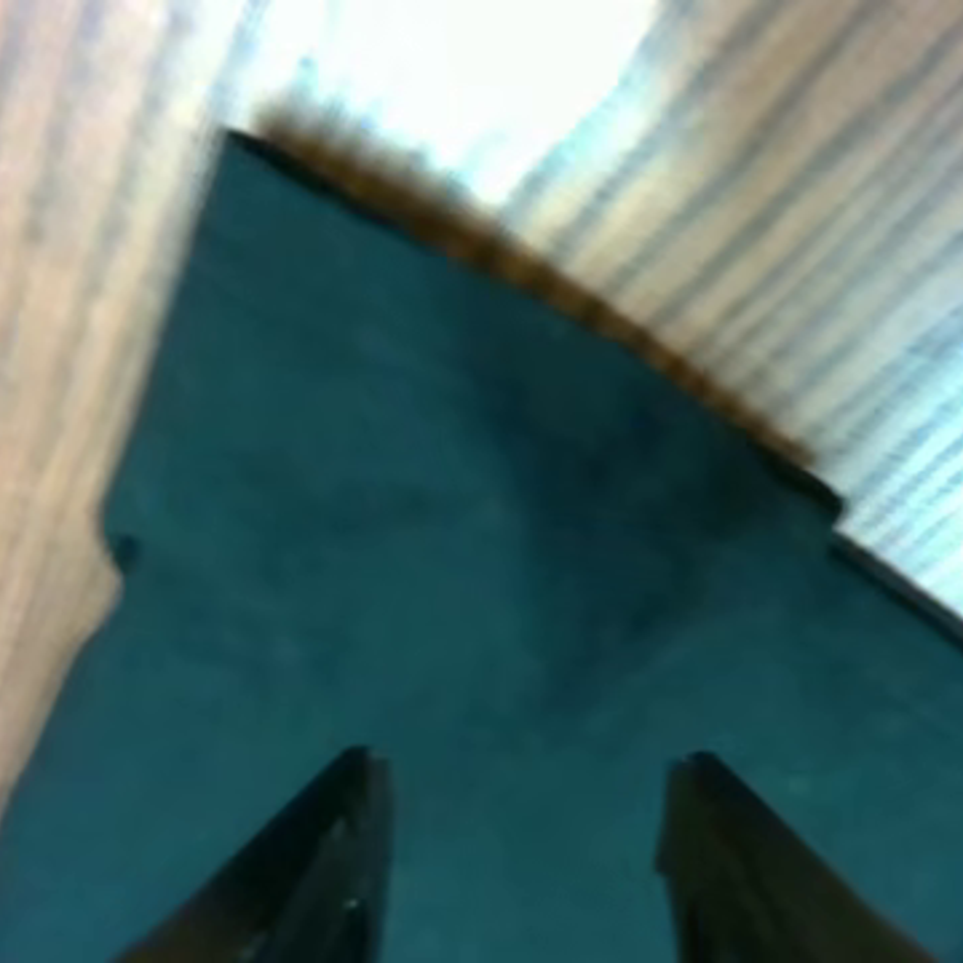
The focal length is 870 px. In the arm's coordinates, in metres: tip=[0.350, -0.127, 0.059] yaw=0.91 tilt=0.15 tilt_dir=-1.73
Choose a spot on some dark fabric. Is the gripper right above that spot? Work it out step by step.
Dark fabric: pixel (482, 565)
Where the gripper would land: (575, 508)
Gap right in the image ≈ -0.016 m
Gap up in the image ≈ -0.014 m
Image right, in the arm's axes = (cos(yaw), sin(yaw)) = (cos(0.91), sin(0.91)) = (0.614, 0.790)
Image up, in the arm's axes = (-sin(yaw), cos(yaw)) = (-0.790, 0.614)
Move = gap right × image right + gap up × image up = -0.016 × (0.614, 0.790) + (-0.014) × (-0.790, 0.614) = (0.001, -0.021) m
Target = tip + move = (0.350, -0.127) + (0.001, -0.021) = (0.351, -0.148) m
Distance to move = √(0.001² + (-0.021)²) = 0.021 m
Lined up (within 0.02 m)? 0.021 ≥ 0.02, so no
